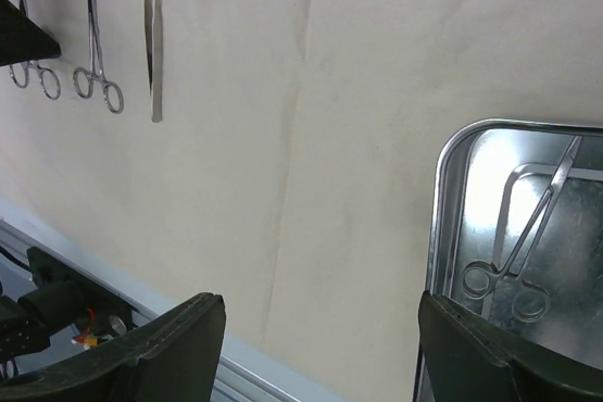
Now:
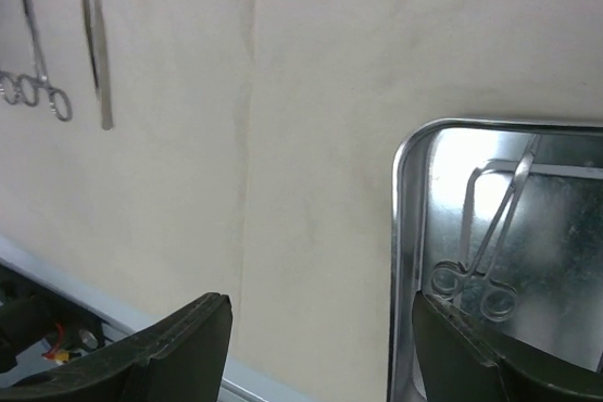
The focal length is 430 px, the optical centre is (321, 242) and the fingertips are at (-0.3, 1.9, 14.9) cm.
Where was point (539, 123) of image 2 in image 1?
[582, 125]
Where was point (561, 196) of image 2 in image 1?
[597, 200]
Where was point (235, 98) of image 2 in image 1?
[283, 96]
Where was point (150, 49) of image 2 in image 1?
[205, 47]
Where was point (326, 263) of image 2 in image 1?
[360, 259]
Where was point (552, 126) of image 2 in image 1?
[595, 129]
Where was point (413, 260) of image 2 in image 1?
[447, 258]
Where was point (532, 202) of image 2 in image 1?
[569, 206]
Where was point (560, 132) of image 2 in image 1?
out of view
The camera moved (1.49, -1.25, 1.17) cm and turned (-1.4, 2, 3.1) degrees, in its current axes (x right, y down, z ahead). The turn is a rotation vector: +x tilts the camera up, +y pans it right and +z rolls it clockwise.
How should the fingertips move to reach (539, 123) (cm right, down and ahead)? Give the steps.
Match in image 1: (582, 125)
Lens distortion: small
Without the rotation = (582, 125) rotated by (1.4, -2, -3.1) degrees = (557, 103)
Shift in y = 103 - 123 = -20 px
Pixels from centre = 103 - 242 = -139 px
Depth = (focal length · move down - pixels from centre · move ahead) / shift = (430 · (-1.25) - (-139) · 1.17) / (-20) = (-537.5 - (-162.63)) / (-20) = -374.87 / (-20) = 18.7 cm
Right of the camera = (x - centre x) · depth / focal length = (539 - 321) · 18.7 / 430 = 9.5 cm
Down from the camera = (y - centre y) · depth / focal length = (123 - 242) · 18.7 / 430 = -5.2 cm
Offset = (right, down, depth) - fingertips = (9.5, -5.2, 18.7) - (-0.3, 1.9, 14.9) = (9.8, -7.1, 3.8) cm
Is that point where the fingertips would close? no
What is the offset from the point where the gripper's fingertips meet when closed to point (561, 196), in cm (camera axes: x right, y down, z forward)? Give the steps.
Match in image 1: (597, 200)
Lens distortion: small
Without the rotation = (597, 200) rotated by (1.4, -2, -3.1) degrees = (574, 176)
Shift in y = 176 - 196 = -20 px
Pixels from centre = 176 - 242 = -66 px
Depth = (focal length · move down - pixels from centre · move ahead) / shift = (430 · (-1.25) - (-66) · 1.17) / (-20) = (-537.5 - (-77.22)) / (-20) = -460.28 / (-20) = 23.0 cm
Right of the camera ≈ 12.9 cm
Down from the camera ≈ -2.6 cm
Offset = (right, down, depth) - fingertips = (12.9, -2.6, 23.0) - (-0.3, 1.9, 14.9) = (13.2, -4.5, 8.1) cm
Is that point where the fingertips would close? no
